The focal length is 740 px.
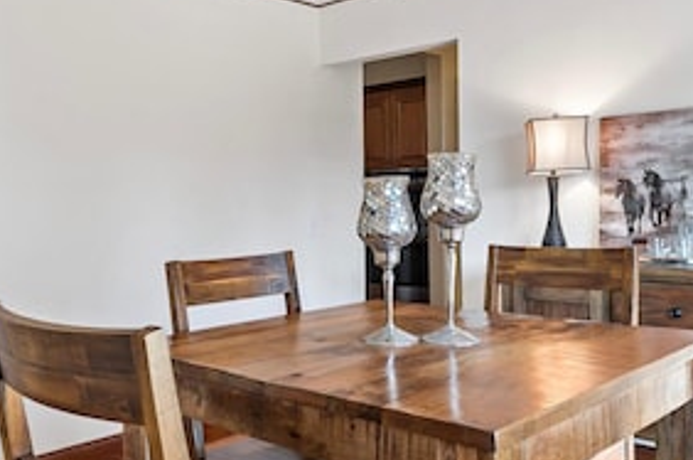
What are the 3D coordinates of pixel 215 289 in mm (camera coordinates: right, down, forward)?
(-375, 161, 2039)

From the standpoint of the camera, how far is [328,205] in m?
4.26

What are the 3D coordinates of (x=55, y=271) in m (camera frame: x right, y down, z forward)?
(-1.21, 0.17, 2.93)

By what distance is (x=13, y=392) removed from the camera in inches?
44.9

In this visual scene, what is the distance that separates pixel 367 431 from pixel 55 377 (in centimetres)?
46

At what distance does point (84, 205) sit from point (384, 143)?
8.76 feet

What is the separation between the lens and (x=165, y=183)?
3.36 m

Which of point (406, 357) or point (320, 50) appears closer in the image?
point (406, 357)

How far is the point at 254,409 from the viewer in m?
1.28

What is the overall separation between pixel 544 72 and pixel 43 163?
7.25ft

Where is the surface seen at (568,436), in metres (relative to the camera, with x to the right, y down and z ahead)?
(0.33, 0.31, 1.20)

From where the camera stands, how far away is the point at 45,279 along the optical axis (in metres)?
2.90

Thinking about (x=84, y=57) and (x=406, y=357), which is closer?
(x=406, y=357)

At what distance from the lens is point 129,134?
10.5 ft

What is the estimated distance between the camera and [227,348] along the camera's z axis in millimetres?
1538

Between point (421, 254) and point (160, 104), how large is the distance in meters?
2.27

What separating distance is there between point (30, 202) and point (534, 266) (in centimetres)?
194

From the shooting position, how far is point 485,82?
354 centimetres

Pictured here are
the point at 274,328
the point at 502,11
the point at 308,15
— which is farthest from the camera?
the point at 308,15

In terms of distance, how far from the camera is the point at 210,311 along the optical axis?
3.59m

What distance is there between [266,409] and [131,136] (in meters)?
2.24

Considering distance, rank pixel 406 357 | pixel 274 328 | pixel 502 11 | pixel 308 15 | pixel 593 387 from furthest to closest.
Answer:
pixel 308 15
pixel 502 11
pixel 274 328
pixel 406 357
pixel 593 387

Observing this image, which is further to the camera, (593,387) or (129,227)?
(129,227)
